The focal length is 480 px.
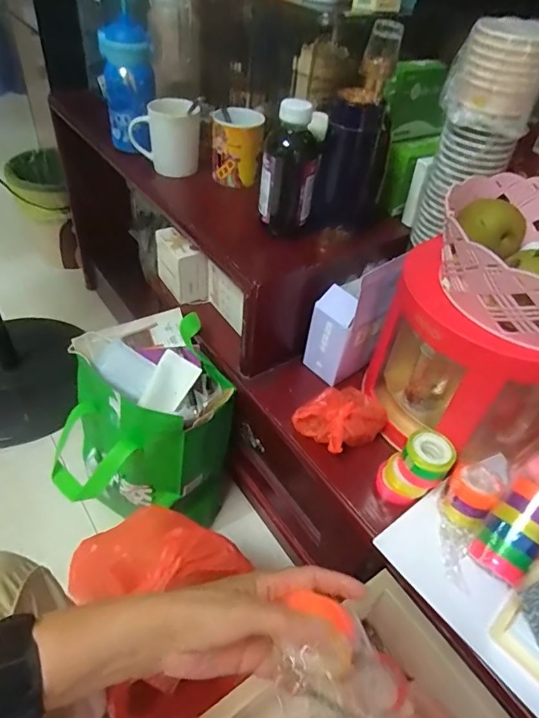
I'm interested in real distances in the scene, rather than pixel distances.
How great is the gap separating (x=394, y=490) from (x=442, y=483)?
0.193 ft

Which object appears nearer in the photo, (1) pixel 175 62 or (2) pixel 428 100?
(2) pixel 428 100

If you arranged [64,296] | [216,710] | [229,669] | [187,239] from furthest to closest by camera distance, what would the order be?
[64,296]
[187,239]
[216,710]
[229,669]

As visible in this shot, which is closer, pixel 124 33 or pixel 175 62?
pixel 124 33

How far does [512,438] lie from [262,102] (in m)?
0.64

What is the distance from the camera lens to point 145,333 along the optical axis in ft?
2.59

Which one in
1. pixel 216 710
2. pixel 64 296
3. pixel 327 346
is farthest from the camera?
pixel 64 296

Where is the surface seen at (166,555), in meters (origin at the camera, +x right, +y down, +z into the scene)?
(-0.095, 0.181, 0.446)

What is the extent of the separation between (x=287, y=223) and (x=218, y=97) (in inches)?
16.49

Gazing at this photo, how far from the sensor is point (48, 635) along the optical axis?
311 mm

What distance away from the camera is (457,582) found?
0.52m

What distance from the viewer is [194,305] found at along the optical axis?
828mm

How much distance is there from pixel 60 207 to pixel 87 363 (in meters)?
0.70

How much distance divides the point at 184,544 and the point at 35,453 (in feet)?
2.27

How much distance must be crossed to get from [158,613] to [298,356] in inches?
19.12

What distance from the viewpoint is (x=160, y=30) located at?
2.756 ft

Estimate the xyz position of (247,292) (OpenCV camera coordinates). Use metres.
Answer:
(-0.029, -0.086, 0.633)

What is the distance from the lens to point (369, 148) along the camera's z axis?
2.013ft

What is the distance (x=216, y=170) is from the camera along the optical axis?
792 millimetres

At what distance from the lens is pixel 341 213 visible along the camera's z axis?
0.68 m

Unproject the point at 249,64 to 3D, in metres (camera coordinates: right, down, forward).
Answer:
(-0.032, -0.479, 0.789)

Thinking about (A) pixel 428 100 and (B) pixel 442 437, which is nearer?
(B) pixel 442 437

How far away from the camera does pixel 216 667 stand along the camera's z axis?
34.4cm
